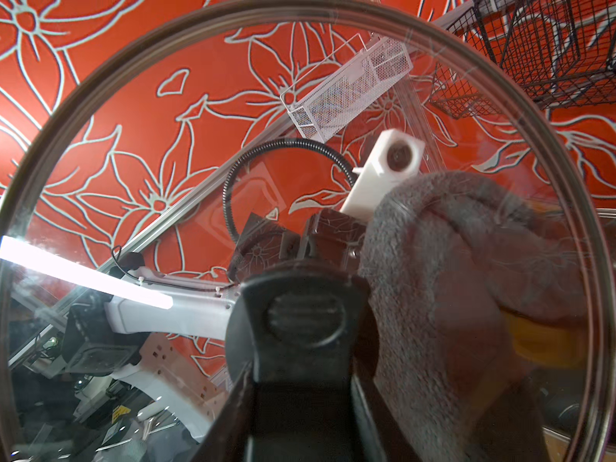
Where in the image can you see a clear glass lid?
(142,180)

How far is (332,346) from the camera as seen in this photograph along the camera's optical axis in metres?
0.080

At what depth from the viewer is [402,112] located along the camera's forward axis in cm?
75.5

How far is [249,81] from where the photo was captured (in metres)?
0.612

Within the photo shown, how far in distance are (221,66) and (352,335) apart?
26.37 inches

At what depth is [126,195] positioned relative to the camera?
1.971 feet

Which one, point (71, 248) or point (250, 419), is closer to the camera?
point (250, 419)

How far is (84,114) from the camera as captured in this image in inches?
4.69

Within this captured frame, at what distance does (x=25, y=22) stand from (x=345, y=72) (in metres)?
0.618

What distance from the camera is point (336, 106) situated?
53.2cm

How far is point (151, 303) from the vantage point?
0.315 metres

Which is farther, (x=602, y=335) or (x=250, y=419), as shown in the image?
(x=602, y=335)

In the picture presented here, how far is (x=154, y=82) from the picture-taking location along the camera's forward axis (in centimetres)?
55.6

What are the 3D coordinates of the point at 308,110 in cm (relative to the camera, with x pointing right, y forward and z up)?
(0.1, 51.7, 22.8)

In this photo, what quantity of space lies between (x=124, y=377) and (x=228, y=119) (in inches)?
20.47

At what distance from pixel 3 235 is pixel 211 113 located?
567 millimetres

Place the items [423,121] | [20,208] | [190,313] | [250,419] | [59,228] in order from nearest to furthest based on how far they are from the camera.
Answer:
[250,419] < [20,208] < [190,313] < [59,228] < [423,121]

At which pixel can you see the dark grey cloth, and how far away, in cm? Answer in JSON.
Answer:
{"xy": [441, 280], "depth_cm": 12.3}

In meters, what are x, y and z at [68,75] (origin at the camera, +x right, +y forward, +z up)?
(-0.489, 0.510, 0.296)
